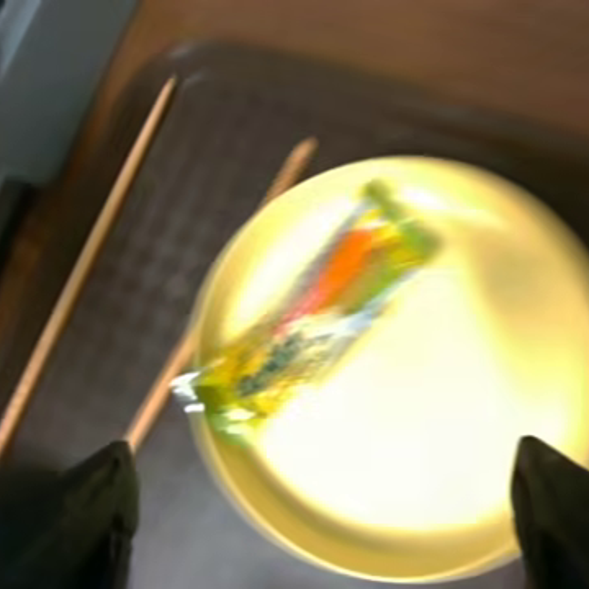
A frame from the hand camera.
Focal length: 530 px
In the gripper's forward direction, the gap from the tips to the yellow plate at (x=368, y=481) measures 11 centimeters.
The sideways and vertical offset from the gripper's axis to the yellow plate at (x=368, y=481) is 2 centimeters right and 11 centimeters down.
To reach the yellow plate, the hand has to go right.
